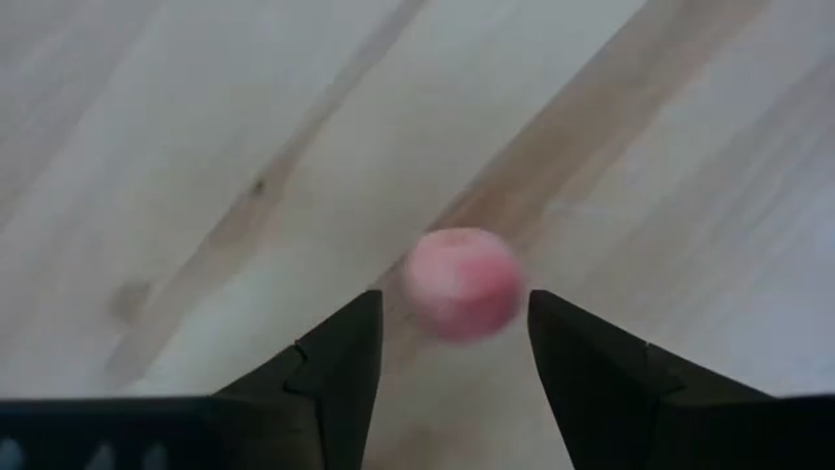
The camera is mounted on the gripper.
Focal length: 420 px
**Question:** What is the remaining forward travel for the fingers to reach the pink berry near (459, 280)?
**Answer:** 1.5 cm

